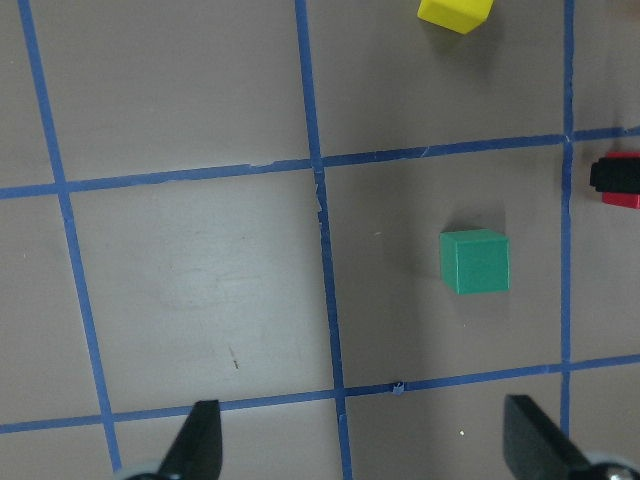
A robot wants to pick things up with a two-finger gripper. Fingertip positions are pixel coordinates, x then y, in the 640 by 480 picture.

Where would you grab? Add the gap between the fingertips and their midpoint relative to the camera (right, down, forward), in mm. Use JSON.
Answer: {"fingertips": [[449, 294], [491, 220]], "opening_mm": 80, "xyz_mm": [139, 15, 438]}

